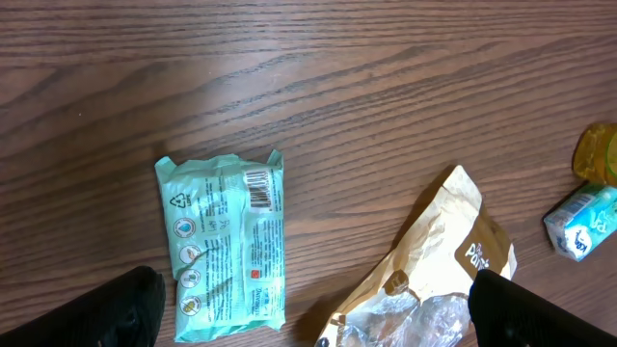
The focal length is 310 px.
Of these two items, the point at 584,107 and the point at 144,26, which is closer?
the point at 144,26

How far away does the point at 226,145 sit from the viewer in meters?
0.209

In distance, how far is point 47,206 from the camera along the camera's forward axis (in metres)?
0.185

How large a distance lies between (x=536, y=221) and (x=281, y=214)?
0.285 metres

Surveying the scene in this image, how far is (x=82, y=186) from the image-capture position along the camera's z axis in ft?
0.619

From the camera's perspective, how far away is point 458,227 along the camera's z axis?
10.11 inches

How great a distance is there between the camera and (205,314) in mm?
204

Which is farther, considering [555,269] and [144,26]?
[555,269]

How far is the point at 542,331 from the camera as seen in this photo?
0.215ft

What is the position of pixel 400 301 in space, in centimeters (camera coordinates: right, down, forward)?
(7.5, 10.5, 25.8)

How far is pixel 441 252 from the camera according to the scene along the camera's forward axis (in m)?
0.253

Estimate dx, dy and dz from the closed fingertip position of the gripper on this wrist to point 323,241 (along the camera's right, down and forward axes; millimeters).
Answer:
(12, 20, 156)

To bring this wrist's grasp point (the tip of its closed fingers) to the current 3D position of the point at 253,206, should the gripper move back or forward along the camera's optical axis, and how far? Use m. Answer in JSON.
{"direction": "forward", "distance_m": 0.105}

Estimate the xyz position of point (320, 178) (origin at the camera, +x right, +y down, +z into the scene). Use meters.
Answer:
(0.009, 0.003, 0.237)

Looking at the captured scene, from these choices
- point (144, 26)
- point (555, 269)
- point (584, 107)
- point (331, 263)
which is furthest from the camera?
point (555, 269)

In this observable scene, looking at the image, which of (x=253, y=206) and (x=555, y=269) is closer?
(x=253, y=206)

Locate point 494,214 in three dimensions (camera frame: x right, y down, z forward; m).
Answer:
(0.181, 0.039, 0.305)

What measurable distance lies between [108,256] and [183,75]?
0.127m

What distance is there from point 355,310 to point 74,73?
25.1 cm

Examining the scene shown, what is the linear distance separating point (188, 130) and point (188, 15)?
0.223 feet

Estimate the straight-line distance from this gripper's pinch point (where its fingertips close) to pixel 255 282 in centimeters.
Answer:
12.6

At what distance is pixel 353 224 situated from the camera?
256 mm

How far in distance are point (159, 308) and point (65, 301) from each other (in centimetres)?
15.9

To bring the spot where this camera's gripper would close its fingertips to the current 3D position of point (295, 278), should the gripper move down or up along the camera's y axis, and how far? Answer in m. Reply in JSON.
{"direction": "down", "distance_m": 0.050}

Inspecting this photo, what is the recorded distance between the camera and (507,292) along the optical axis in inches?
3.04

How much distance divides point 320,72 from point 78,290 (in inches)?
8.52

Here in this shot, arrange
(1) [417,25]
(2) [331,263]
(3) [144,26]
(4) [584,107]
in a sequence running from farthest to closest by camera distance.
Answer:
(4) [584,107] → (2) [331,263] → (1) [417,25] → (3) [144,26]
